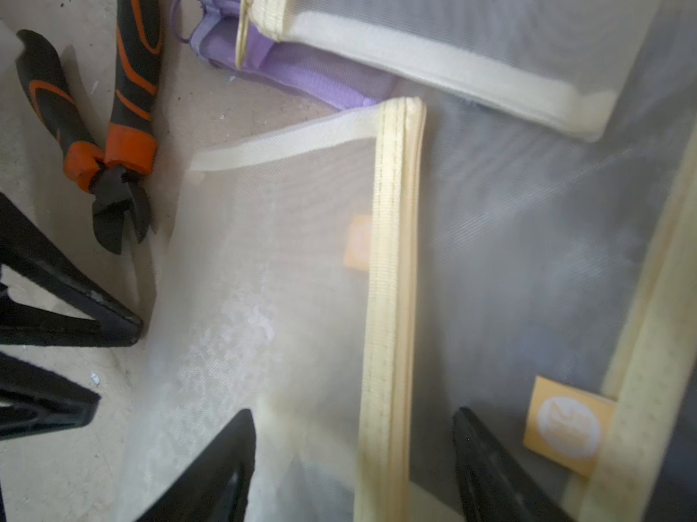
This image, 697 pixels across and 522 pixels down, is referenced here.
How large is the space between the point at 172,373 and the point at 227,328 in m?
0.036

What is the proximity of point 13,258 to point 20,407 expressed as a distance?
56mm

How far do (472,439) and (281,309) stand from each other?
0.269 ft

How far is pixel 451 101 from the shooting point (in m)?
0.098

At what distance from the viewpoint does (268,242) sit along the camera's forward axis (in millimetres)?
131

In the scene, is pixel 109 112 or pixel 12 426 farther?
pixel 109 112

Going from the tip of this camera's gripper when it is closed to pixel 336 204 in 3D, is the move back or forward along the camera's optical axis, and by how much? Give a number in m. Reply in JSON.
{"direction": "forward", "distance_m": 0.027}

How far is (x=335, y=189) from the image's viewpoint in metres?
0.123

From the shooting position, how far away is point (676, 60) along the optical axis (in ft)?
0.271

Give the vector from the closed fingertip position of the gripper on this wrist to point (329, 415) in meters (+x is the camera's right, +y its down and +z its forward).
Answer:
(-0.009, 0.006, 0.020)

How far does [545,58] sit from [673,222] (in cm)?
5.2

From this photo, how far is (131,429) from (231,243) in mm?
98

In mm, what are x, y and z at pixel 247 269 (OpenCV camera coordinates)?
(-46, 3, 133)

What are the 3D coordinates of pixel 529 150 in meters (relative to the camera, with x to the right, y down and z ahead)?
(0.055, -0.031, 0.088)

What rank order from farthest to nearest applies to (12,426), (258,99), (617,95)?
1. (258,99)
2. (12,426)
3. (617,95)

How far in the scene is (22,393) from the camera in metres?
0.094

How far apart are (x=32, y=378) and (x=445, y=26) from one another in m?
0.166

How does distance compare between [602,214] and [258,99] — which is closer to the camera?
[602,214]

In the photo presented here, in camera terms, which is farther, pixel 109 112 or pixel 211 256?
pixel 109 112

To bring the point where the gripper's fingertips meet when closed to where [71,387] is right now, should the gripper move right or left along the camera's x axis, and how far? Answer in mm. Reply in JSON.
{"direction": "left", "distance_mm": 99}

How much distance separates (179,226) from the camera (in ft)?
0.484

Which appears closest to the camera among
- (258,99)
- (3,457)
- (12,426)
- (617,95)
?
(617,95)

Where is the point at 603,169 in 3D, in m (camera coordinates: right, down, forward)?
(0.073, -0.024, 0.082)

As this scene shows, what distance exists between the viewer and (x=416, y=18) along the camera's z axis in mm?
90

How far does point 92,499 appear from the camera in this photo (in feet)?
0.477

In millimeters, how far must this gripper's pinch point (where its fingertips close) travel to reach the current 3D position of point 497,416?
48

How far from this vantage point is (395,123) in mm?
88
